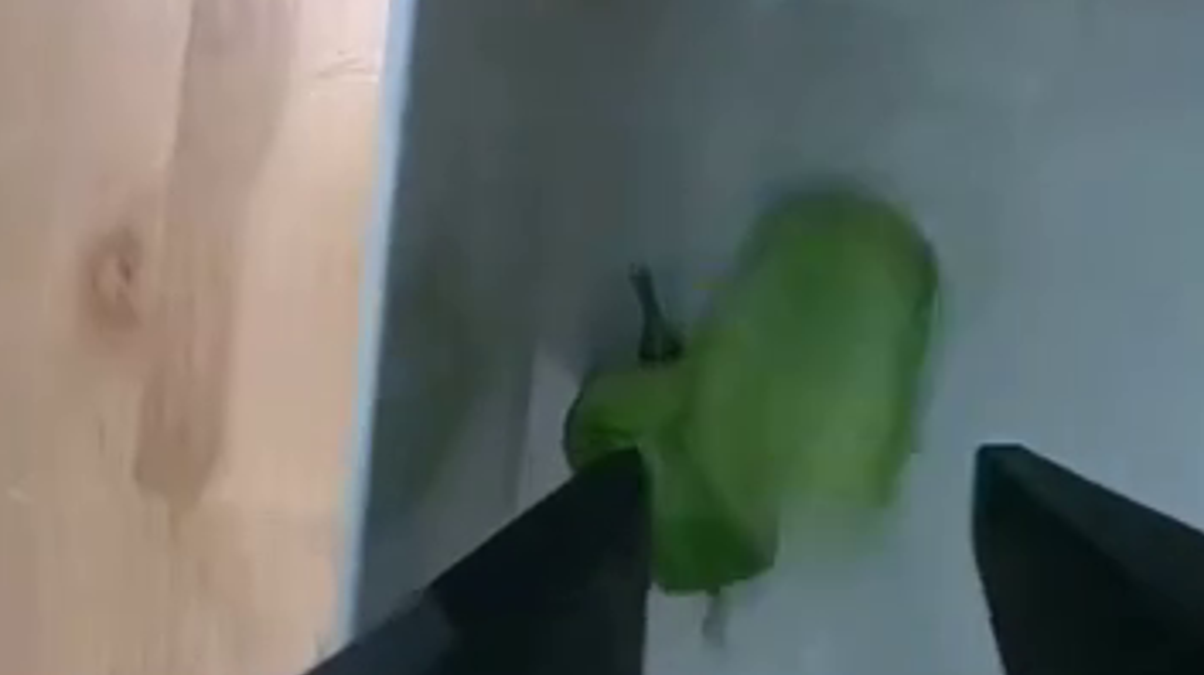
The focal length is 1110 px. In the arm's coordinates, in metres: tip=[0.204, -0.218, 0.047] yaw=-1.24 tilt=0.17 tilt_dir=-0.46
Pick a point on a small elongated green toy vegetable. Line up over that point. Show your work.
Small elongated green toy vegetable: at (765, 421)
Spot straight below the gripper: (744, 392)
Error right in the image: about 0.003 m
Error up in the image: about -0.004 m
Image right, in the arm's axes = (cos(yaw), sin(yaw)) = (cos(-1.24), sin(-1.24)) = (0.325, -0.946)
Image up, in the arm's axes = (-sin(yaw), cos(yaw)) = (0.946, 0.325)
Move = error right * image right + error up * image up = 0.003 * (0.325, -0.946) + (-0.004) * (0.946, 0.325) = (-0.003, -0.004) m
Target = tip + move = (0.204, -0.218) + (-0.003, -0.004) = (0.201, -0.222) m
Length of the move = sqrt((-0.003)^2 + (-0.004)^2) = 0.005 m
Lined up to begin with (within 0.02 m)? 0.005 < 0.02, so yes
